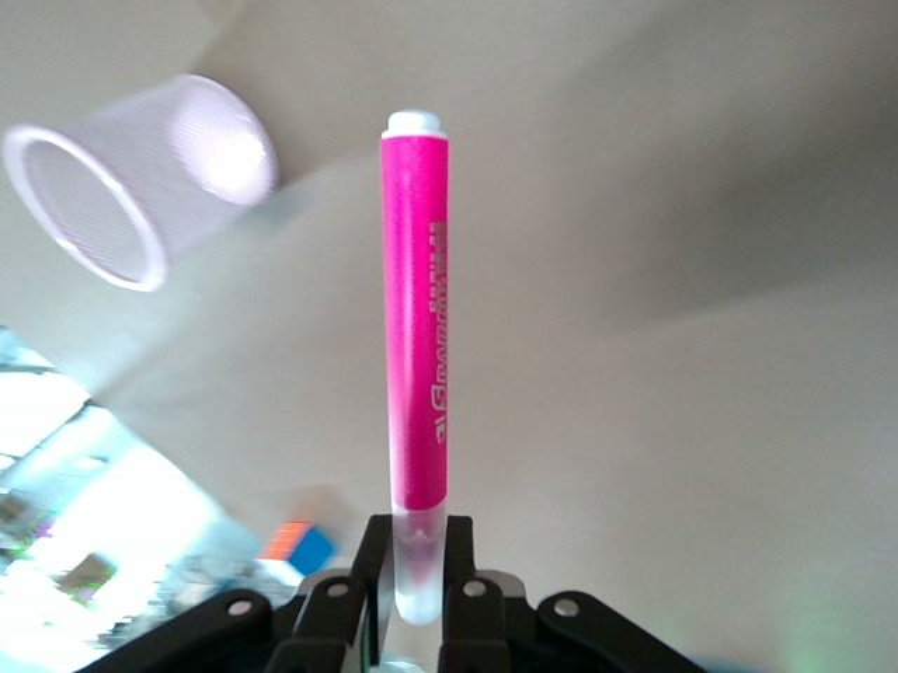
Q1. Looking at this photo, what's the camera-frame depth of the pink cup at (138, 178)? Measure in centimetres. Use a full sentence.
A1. From the lens, the pink cup at (138, 178) is about 25.8 centimetres away.

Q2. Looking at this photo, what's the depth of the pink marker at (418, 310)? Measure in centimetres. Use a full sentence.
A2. From the lens, the pink marker at (418, 310) is about 12.1 centimetres away.

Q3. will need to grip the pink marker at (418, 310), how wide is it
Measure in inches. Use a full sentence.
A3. Measured across, the pink marker at (418, 310) comes to 0.6 inches.

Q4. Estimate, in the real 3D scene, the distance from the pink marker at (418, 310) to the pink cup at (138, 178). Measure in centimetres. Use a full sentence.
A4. The pink cup at (138, 178) lies at a distance from the pink marker at (418, 310) of about 21.0 centimetres.

